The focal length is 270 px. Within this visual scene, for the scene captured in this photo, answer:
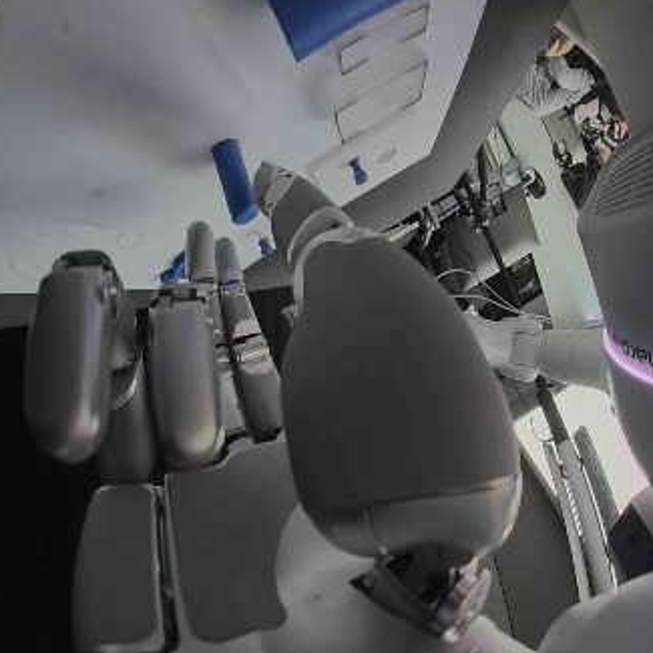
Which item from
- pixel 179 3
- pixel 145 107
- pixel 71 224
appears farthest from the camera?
pixel 71 224

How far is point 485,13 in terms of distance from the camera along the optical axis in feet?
0.406

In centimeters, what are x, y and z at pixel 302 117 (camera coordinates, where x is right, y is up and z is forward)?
(-1.5, 11.2, 15.8)

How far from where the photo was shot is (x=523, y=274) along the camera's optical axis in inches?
96.13

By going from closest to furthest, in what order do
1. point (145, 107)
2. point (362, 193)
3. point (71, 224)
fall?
point (145, 107)
point (71, 224)
point (362, 193)

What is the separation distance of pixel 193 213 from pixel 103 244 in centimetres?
7.5

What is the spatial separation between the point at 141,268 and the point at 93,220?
10.5 centimetres

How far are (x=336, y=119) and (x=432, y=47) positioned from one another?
0.091 metres

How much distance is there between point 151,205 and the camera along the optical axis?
5.89 inches

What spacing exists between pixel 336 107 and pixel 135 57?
0.109m

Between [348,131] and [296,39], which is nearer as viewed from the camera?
[296,39]

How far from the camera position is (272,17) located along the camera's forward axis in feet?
0.272

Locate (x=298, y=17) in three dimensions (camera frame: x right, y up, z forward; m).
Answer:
(-0.008, 0.080, 0.063)

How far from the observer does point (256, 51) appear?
0.314ft

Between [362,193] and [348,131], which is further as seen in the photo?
[362,193]

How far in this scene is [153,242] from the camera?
0.635 feet

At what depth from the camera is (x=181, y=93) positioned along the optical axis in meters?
0.093

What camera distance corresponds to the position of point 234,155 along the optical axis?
12.5 centimetres

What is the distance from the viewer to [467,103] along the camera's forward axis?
254mm

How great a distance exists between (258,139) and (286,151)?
3.3 cm

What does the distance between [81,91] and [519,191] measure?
1.846m

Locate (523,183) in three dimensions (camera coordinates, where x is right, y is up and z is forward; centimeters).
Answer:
(117.1, 61.9, 125.3)
